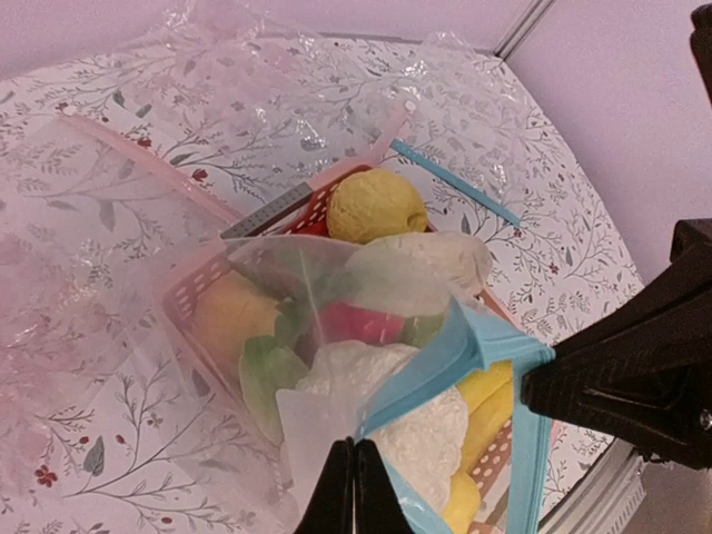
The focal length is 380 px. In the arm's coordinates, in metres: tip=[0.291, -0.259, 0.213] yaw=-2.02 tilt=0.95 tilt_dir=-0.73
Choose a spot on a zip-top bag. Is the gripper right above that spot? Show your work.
Zip-top bag: at (292, 278)
Going straight down, the gripper lands at: (257, 436)
Gap right in the image: about 0.003 m
Gap up in the image: about 0.098 m
Image right, in the arm's axes = (cos(yaw), sin(yaw)) = (cos(-2.02), sin(-2.02)) = (-0.434, -0.901)
Image up, in the arm's axes = (-sin(yaw), cos(yaw)) = (0.901, -0.434)
Move = gap right * image right + gap up * image up = 0.003 * (-0.434, -0.901) + 0.098 * (0.901, -0.434) = (0.087, -0.045) m
New position = tip + move = (0.291, -0.259) + (0.087, -0.045) = (0.378, -0.304) m
Length of the move = sqrt(0.087^2 + (-0.045)^2) = 0.098 m
Lined up (within 0.02 m)? 0.098 >= 0.02, so no
